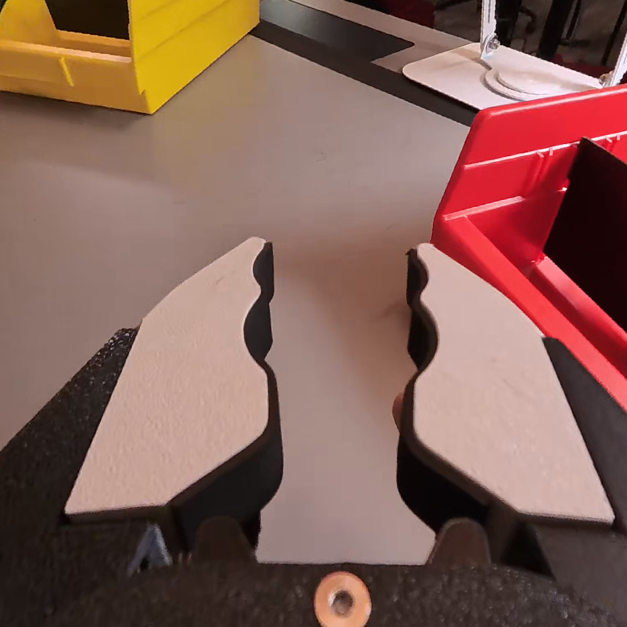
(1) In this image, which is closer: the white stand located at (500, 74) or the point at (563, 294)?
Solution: The point at (563, 294).
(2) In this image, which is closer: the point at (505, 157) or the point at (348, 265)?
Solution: The point at (505, 157).
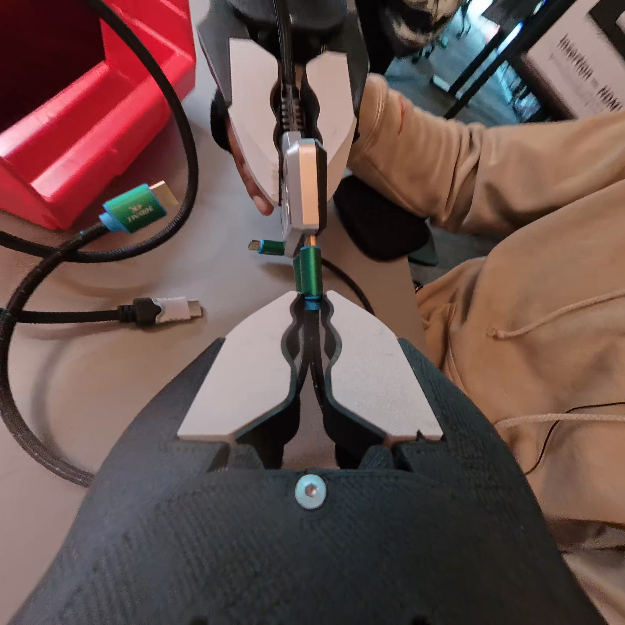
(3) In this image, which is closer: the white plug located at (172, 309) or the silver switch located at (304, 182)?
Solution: The silver switch.
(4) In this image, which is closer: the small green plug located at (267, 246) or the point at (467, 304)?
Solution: The small green plug located at (267, 246).
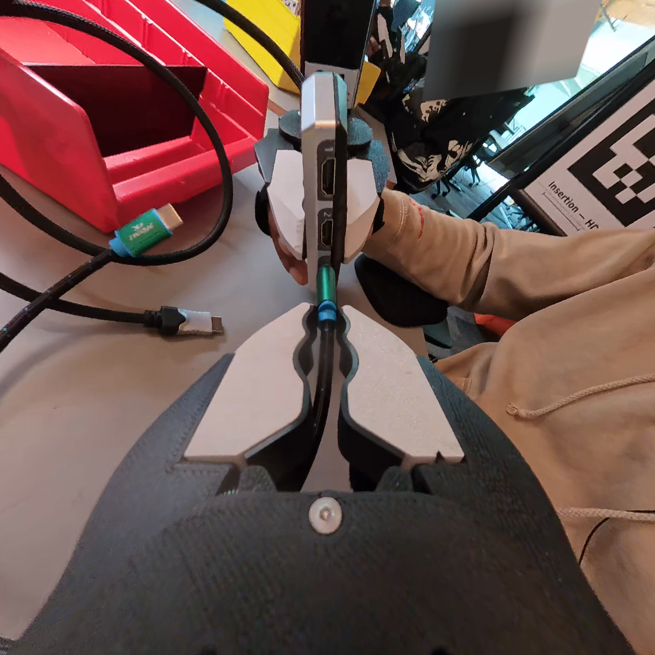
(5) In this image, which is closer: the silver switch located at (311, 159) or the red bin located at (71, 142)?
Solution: The silver switch.
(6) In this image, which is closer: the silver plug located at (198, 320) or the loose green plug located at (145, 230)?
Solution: The loose green plug.
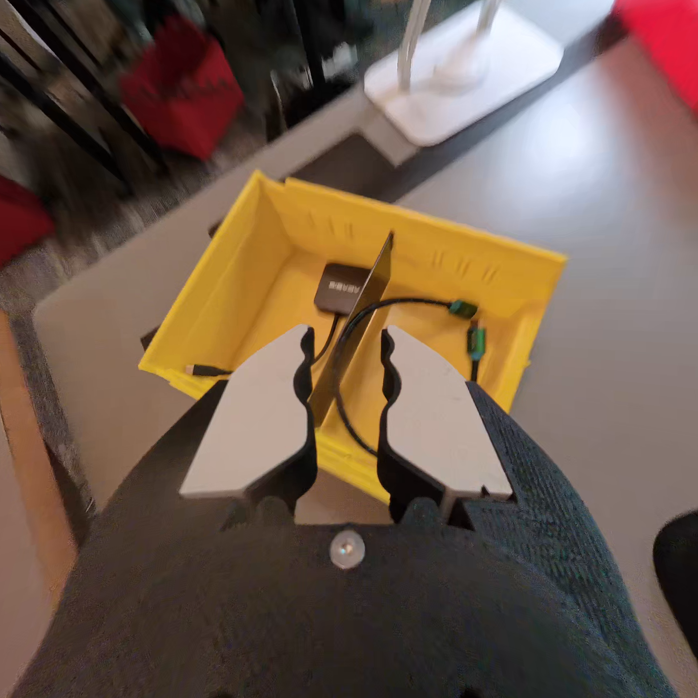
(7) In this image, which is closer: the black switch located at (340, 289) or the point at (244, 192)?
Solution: The point at (244, 192).
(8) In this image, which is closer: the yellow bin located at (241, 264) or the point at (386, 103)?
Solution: The yellow bin located at (241, 264).
